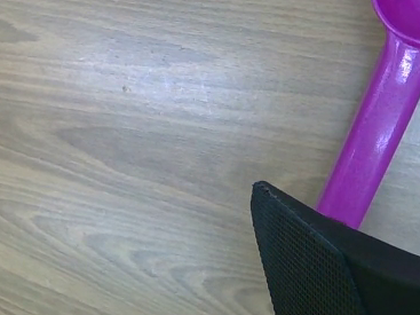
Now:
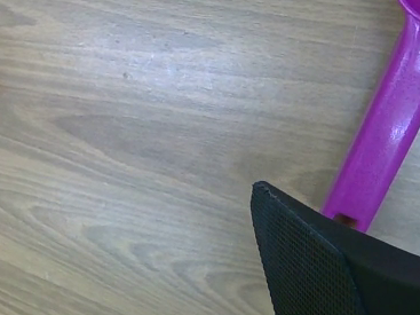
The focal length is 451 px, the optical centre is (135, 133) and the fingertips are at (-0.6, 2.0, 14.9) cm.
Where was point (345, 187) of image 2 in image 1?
[334, 192]
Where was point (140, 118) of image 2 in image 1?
[138, 129]
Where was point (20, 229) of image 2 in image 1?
[21, 238]
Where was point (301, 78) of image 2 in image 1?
[292, 90]
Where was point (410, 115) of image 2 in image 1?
[393, 124]
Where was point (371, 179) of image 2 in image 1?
[358, 185]
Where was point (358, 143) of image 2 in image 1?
[346, 151]
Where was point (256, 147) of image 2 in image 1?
[250, 156]
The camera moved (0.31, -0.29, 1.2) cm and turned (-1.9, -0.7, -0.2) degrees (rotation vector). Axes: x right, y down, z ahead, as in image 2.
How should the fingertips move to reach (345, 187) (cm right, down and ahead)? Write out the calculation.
Same point in image 1: (334, 192)
Lens distortion: small
With the camera's turn undone = (334, 192) rotated by (1.9, 0.7, 0.2) degrees = (340, 178)
Disparity in y = 178 − 187 = -9 px, too small to triangulate
Depth ≈ 21.0 cm
Right of the camera = (x − centre x) × depth / focal length = (345 − 135) × 21.0 / 451 = 9.8 cm
Down from the camera = (y − centre y) × depth / focal length = (187 − 133) × 21.0 / 451 = 2.5 cm
From the fingertips = (right, down, depth) − fingertips = (9.8, 2.5, 21.0) − (-0.6, 2.0, 14.9) = (10.4, 0.5, 6.1) cm
Would closing now pinch that exact spot? no
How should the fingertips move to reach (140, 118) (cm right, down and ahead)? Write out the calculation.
Same point in image 1: (138, 129)
Lens distortion: small
With the camera's turn undone = (138, 129) rotated by (1.9, 0.7, 0.2) degrees = (144, 114)
Disparity in x = 144 − 140 = 4 px, too small to triangulate
Depth ≈ 28.4 cm
Right of the camera = (x − centre x) × depth / focal length = (140 − 135) × 28.4 / 451 = 0.3 cm
Down from the camera = (y − centre y) × depth / focal length = (118 − 133) × 28.4 / 451 = -0.9 cm
From the fingertips = (right, down, depth) − fingertips = (0.3, -0.9, 28.4) − (-0.6, 2.0, 14.9) = (0.9, -2.9, 13.5) cm
Would closing now pinch that exact spot? no
